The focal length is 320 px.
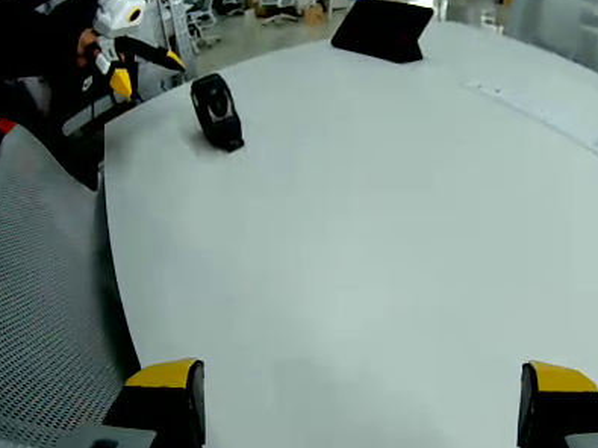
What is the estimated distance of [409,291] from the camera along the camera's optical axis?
9.02 inches

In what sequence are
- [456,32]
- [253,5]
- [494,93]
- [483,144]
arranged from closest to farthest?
[483,144]
[494,93]
[456,32]
[253,5]

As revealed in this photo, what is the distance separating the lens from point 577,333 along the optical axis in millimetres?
168

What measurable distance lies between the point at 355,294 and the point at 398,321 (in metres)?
0.039

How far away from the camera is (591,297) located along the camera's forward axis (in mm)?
183

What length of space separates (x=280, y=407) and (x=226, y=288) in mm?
107

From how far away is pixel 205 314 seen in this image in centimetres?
24.3

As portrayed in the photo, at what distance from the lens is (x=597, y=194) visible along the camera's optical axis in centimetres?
25.5

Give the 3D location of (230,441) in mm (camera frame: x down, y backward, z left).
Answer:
(140, -172, 51)

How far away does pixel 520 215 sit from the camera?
25.8 cm

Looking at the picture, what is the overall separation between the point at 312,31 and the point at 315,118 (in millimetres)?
3527

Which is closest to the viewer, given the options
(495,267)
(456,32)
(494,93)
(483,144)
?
(495,267)

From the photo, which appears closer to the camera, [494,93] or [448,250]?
[448,250]

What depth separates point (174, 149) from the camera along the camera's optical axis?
428mm

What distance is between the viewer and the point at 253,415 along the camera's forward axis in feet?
0.603

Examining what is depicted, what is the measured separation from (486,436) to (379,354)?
95 millimetres

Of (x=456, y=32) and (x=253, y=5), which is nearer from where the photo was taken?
(x=456, y=32)

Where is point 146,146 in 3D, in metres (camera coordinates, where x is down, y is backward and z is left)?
(-0.115, -0.454, 0.244)

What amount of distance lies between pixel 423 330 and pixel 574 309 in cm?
13.5

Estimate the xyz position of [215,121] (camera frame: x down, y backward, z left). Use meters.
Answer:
(-0.129, -0.393, 0.112)

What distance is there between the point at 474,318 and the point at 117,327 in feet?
1.027

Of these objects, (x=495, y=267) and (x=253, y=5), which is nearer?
(x=495, y=267)

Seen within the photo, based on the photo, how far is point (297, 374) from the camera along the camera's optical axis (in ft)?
0.658
